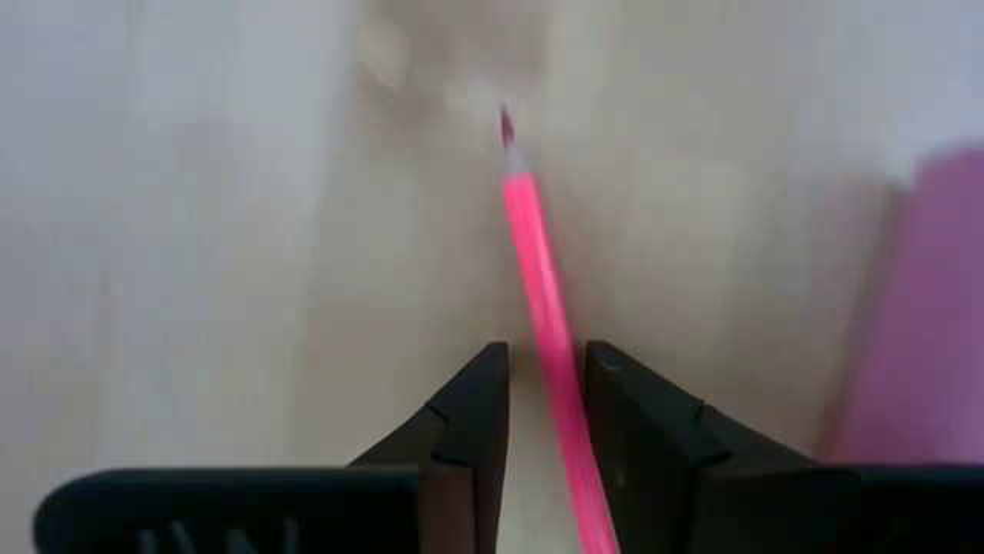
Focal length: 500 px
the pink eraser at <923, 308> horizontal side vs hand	right
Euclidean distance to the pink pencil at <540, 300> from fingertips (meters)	0.015
